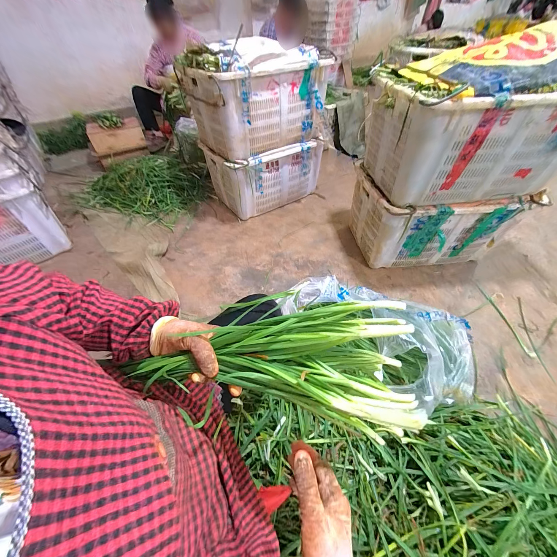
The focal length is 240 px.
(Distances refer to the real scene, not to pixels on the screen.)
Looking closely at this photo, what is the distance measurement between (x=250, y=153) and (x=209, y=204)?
0.554m

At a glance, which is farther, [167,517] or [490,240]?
[490,240]

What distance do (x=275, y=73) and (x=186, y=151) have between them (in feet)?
3.472

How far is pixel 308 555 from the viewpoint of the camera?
0.227 m

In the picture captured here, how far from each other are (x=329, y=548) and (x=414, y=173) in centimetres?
96.7

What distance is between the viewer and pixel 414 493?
1.782 feet

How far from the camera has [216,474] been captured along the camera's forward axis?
343 mm

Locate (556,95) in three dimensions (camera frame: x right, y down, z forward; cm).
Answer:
(77.1, -50.9, 66.1)

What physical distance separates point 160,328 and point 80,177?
238.1cm

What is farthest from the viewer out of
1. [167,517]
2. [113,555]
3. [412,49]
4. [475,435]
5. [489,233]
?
[412,49]

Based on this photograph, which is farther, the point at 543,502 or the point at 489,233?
the point at 489,233

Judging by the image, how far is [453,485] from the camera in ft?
1.706

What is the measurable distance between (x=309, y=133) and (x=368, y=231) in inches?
26.25

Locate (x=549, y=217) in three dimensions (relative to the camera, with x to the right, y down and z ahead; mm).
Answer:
(1778, -401, 1566)

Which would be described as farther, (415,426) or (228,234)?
(228,234)

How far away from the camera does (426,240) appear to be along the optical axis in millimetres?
1049

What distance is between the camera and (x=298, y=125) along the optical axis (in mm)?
1265

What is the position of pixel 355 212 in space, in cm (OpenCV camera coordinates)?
(41.2, -35.1, 126.7)

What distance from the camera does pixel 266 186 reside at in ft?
4.578

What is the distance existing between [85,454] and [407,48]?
2355mm

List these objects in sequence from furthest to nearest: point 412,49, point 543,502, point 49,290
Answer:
point 412,49
point 543,502
point 49,290

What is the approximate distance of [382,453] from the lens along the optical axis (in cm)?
59.4

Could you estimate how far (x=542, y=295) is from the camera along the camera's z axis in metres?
1.128
